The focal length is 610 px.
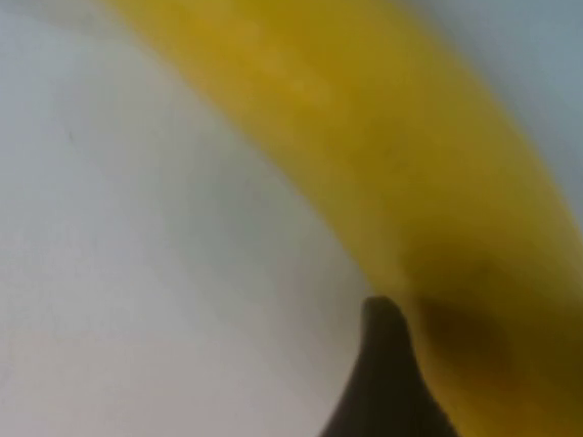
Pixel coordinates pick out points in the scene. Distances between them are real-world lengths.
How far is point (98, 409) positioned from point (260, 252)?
44mm

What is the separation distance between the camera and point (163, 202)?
0.126 meters

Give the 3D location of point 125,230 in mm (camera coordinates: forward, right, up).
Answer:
(124, -34, -2)

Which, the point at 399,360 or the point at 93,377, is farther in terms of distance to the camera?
the point at 93,377

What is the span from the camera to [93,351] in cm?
12.0

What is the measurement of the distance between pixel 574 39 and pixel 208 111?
9.8 centimetres

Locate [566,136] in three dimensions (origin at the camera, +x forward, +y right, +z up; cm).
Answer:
(15.7, 6.9, 2.1)

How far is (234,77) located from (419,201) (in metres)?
0.046

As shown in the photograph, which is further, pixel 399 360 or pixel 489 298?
pixel 489 298

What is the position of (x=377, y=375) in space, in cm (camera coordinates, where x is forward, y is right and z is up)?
(8.5, 1.2, -2.2)

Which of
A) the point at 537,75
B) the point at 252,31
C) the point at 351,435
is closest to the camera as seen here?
the point at 351,435

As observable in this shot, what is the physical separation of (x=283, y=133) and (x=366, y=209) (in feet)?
0.078

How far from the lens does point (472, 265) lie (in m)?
0.130

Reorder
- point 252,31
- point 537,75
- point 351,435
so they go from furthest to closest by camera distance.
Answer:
point 537,75, point 252,31, point 351,435

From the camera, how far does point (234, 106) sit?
0.129 metres

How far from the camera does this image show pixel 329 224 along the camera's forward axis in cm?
13.6

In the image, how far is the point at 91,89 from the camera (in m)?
0.125

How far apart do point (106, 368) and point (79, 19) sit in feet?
0.230

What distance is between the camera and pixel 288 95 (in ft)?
0.408

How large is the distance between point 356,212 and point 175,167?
0.039m

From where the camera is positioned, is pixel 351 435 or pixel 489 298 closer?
pixel 351 435

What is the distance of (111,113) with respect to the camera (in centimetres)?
12.6

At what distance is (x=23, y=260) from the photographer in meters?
0.119
